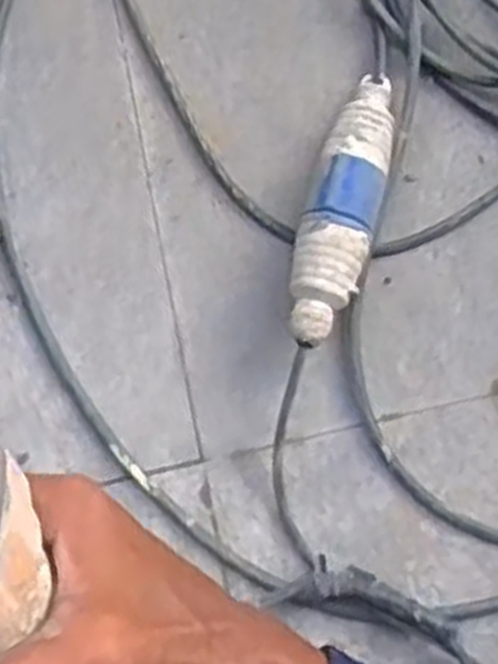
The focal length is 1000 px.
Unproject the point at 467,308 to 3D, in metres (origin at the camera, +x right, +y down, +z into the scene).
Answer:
(0.155, -0.017, 0.699)

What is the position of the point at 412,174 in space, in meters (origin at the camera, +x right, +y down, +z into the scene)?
(0.118, -0.113, 0.703)

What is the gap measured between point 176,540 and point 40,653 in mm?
363

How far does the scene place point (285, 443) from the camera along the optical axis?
0.689 m

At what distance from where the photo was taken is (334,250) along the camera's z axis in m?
0.645

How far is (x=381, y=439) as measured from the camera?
0.681 m

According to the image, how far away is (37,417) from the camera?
0.700 m

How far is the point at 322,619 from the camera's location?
2.216ft

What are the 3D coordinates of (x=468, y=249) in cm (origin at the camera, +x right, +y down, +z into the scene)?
(15.6, -5.9, 69.7)

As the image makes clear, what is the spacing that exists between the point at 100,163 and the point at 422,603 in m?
0.374

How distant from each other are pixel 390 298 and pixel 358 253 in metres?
0.061

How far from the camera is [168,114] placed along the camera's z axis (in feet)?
2.353

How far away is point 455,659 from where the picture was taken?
2.145ft

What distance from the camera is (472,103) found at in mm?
704

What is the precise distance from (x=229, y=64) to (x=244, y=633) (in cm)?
45.8

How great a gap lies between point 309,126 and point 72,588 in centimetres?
44.1

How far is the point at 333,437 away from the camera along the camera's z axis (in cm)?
68.3

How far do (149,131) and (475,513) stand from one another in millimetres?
349
